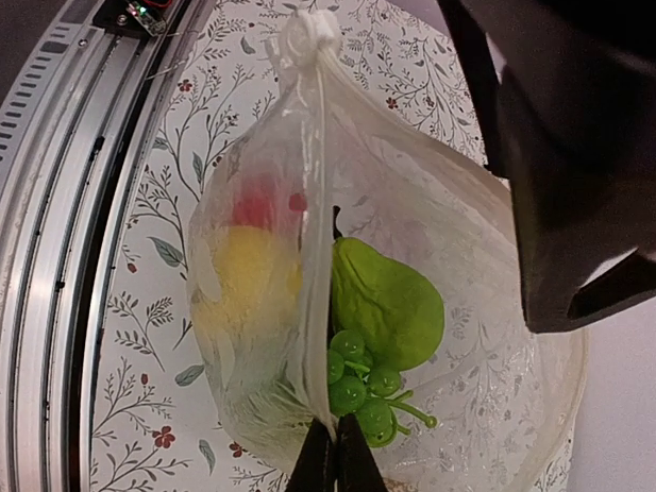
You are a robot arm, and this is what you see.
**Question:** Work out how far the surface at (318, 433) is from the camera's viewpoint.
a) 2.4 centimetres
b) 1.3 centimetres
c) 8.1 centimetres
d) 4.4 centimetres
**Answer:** c)

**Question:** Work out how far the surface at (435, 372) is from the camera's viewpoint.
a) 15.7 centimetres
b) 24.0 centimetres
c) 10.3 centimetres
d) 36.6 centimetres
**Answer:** d)

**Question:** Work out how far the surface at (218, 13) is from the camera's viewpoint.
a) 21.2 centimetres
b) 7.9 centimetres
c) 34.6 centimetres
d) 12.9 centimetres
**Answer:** c)

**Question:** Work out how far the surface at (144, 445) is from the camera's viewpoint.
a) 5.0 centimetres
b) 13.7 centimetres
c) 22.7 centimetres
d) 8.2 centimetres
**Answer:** c)

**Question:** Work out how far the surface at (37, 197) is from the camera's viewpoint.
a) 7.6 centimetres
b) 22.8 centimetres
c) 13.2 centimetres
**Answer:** b)

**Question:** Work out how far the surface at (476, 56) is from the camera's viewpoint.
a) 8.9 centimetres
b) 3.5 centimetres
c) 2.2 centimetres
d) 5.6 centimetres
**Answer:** a)

